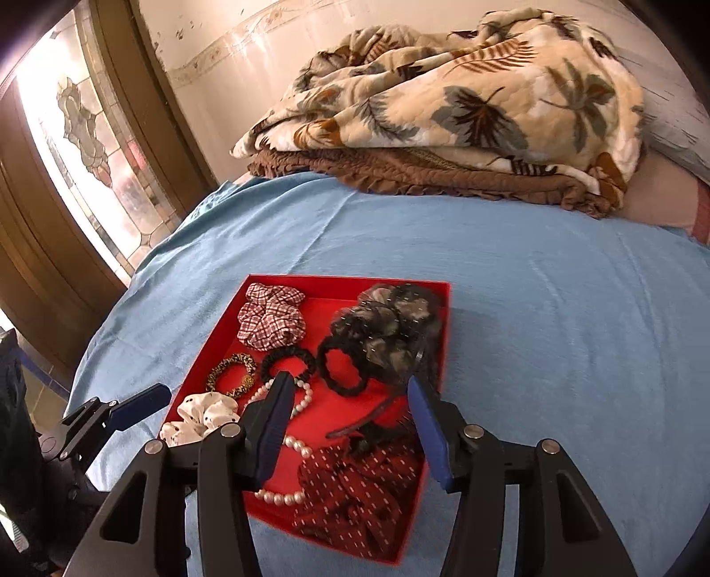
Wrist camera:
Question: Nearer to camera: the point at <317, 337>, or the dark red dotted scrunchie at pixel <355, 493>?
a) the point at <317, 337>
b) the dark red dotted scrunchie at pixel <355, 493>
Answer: b

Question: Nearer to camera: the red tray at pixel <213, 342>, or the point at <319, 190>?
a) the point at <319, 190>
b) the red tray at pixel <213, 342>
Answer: b

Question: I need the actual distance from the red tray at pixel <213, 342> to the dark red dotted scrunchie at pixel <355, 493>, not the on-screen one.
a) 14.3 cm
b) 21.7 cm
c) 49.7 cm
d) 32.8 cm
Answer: b

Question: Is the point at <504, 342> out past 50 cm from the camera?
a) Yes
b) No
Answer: b

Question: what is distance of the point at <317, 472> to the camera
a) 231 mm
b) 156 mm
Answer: b

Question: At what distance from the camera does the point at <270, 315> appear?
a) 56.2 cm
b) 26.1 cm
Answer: b

